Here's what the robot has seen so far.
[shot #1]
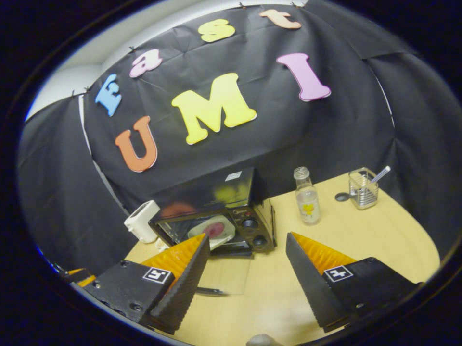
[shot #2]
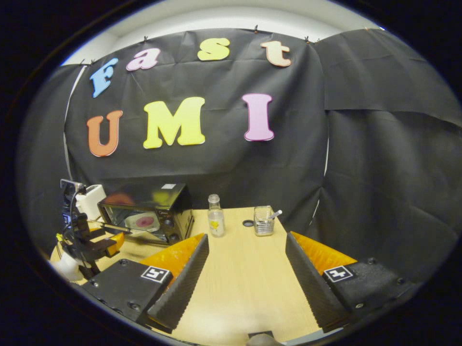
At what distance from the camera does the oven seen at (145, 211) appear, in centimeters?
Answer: 47.2
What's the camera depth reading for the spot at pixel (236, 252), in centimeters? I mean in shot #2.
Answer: 45.6
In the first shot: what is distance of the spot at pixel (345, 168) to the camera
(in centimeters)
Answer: 59.6
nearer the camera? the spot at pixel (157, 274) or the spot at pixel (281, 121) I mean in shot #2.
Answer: spot at pixel (157, 274)
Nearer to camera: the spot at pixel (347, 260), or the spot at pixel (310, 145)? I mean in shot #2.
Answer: spot at pixel (347, 260)
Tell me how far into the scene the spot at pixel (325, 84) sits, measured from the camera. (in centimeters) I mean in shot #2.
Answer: 70.4
